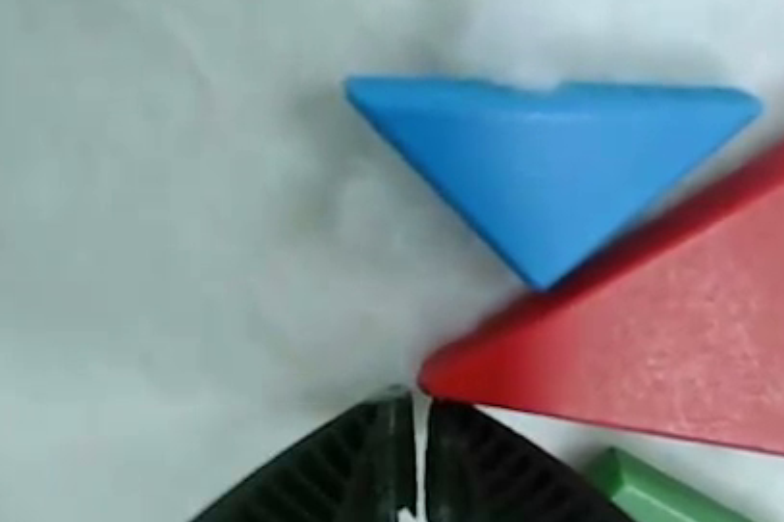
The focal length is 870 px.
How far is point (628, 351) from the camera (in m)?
0.112
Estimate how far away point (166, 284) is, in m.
0.116
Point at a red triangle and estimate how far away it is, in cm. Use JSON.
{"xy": [775, 314], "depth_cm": 11.1}
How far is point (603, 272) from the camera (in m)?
0.111
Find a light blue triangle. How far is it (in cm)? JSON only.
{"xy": [553, 160], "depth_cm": 10.1}
